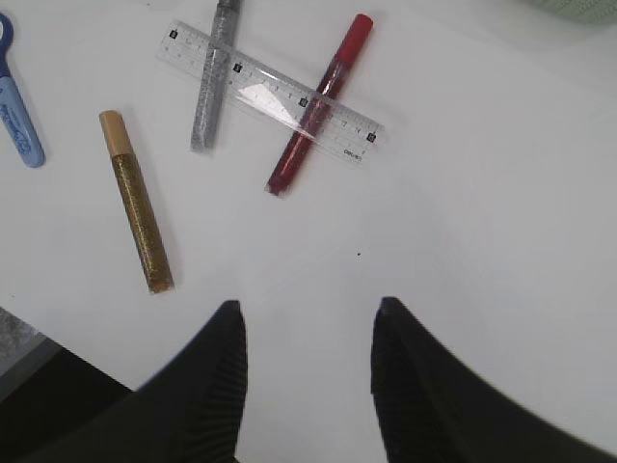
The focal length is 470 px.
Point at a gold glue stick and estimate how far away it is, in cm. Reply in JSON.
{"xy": [127, 171], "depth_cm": 32.6}
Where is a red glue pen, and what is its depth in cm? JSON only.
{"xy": [299, 147], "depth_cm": 30.9}
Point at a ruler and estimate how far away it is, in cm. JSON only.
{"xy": [348, 135], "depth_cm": 30.4}
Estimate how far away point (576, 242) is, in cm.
29.7
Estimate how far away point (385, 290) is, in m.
0.312
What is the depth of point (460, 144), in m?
0.308
